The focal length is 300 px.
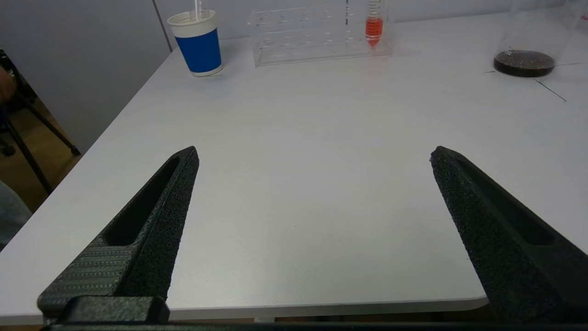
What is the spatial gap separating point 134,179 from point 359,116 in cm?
27.9

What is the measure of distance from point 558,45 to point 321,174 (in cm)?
38.3

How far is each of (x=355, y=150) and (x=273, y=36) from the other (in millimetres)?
320

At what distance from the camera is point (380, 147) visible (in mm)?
328

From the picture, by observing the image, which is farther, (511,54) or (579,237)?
(511,54)

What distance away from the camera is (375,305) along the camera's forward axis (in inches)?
8.05

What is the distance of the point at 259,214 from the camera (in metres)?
0.274

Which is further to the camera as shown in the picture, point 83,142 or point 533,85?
point 83,142

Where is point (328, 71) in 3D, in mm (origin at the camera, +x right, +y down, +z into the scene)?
(62, -151, 489)

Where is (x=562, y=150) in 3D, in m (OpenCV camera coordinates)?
(0.275, -0.013, 0.298)

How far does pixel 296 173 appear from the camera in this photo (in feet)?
1.017

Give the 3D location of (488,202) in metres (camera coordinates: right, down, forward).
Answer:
(0.057, 0.011, 0.085)

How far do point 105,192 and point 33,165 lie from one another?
140.8 centimetres

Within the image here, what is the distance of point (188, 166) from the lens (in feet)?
0.353

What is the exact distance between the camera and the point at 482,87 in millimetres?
405

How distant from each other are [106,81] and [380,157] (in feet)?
2.523

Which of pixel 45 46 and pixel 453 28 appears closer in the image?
pixel 453 28

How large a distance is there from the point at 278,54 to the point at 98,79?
20.97 inches

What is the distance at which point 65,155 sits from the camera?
1841 mm

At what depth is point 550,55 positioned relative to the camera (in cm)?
40.5

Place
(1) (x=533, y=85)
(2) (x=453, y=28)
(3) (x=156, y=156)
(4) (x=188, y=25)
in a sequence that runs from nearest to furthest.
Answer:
(3) (x=156, y=156) < (1) (x=533, y=85) < (4) (x=188, y=25) < (2) (x=453, y=28)

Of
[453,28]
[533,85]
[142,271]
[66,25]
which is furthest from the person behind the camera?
[66,25]

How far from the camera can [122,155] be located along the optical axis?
0.371 meters
